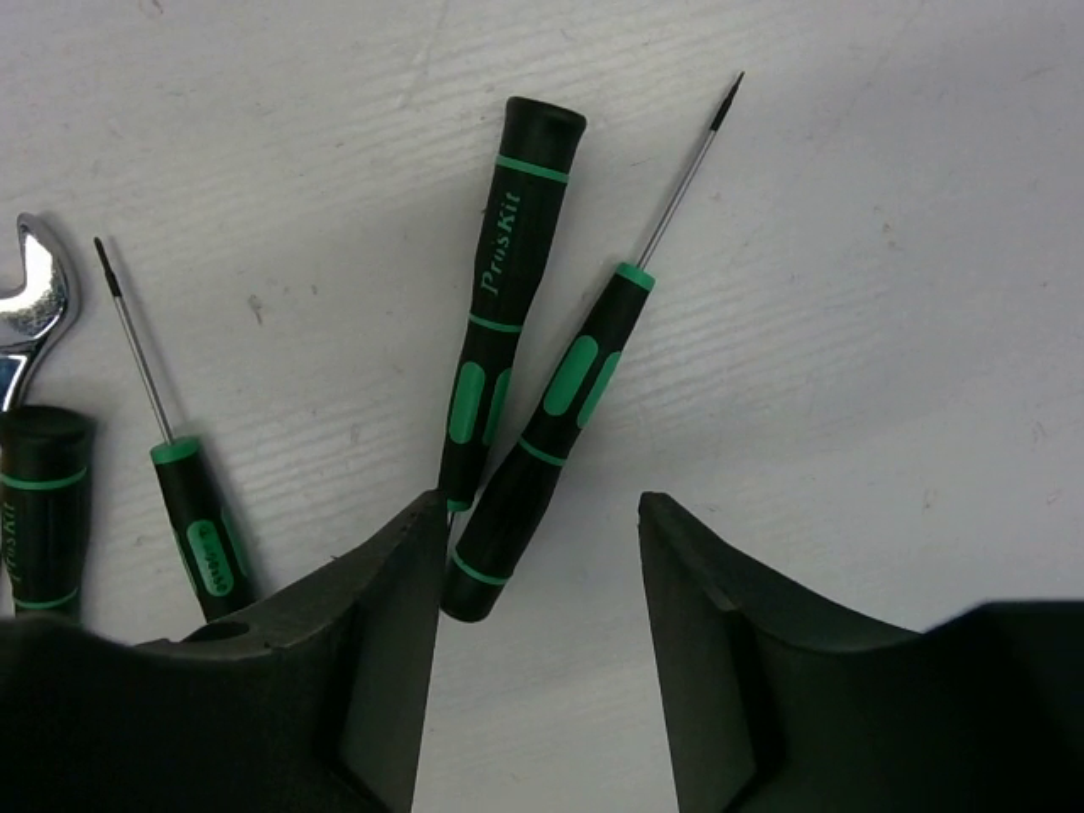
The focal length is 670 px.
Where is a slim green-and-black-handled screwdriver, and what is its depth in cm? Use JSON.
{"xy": [539, 139], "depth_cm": 13.8}
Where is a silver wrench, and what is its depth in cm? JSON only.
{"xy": [39, 312], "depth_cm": 15.1}
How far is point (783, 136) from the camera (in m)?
0.156
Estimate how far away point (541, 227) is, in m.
0.145
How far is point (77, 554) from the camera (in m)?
0.165
